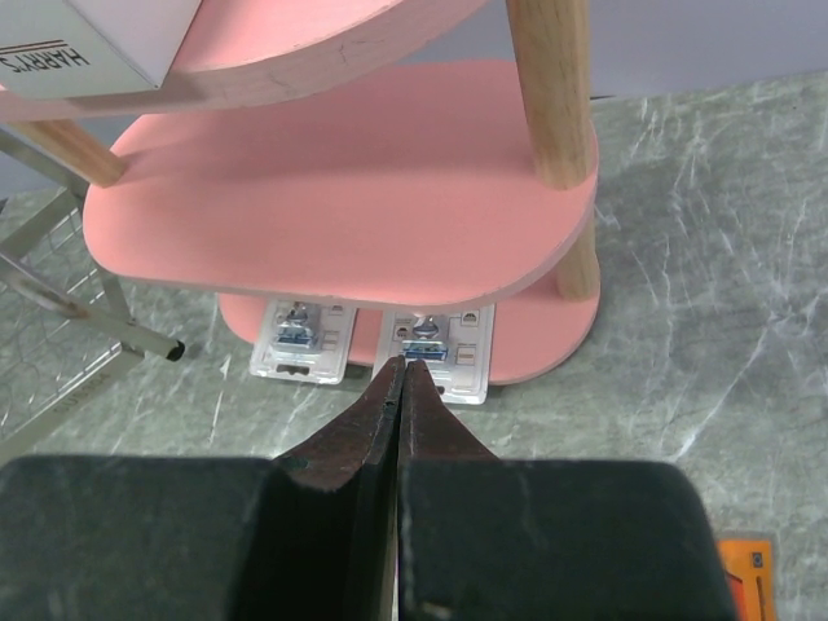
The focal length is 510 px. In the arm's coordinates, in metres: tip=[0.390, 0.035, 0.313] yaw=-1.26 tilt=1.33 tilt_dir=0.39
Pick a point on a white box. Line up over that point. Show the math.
White box: pixel (65, 48)
Going straight down, the gripper lands at: (537, 482)
Error right in the image ≈ -0.064 m
Error up in the image ≈ 0.068 m
Image right, in the arm's axes = (cos(yaw), sin(yaw)) = (cos(-1.26), sin(-1.26)) = (0.306, -0.952)
Image up, in the arm's axes = (-sin(yaw), cos(yaw)) = (0.952, 0.306)
Move = error right × image right + error up × image up = -0.064 × (0.306, -0.952) + 0.068 × (0.952, 0.306) = (0.045, 0.082) m
New position = tip + move = (0.390, 0.035) + (0.045, 0.082) = (0.435, 0.117) m
Length of the move = √(0.045² + 0.082²) = 0.094 m
Lined up already (within 0.02 m)? 0.094 ≥ 0.02, so no
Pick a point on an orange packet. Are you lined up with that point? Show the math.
Orange packet: pixel (745, 556)
Going straight down, the gripper lands at: (537, 482)
Error right in the image ≈ 0.135 m
Error up in the image ≈ -0.054 m
Image right, in the arm's axes = (cos(yaw), sin(yaw)) = (cos(-1.26), sin(-1.26)) = (0.306, -0.952)
Image up, in the arm's axes = (-sin(yaw), cos(yaw)) = (0.952, 0.306)
Move = error right × image right + error up × image up = 0.135 × (0.306, -0.952) + (-0.054) × (0.952, 0.306) = (-0.010, -0.145) m
New position = tip + move = (0.390, 0.035) + (-0.010, -0.145) = (0.380, -0.110) m
Length of the move = √((-0.010)² + (-0.145)²) = 0.145 m
Lined up (within 0.02 m)? 0.145 ≥ 0.02, so no
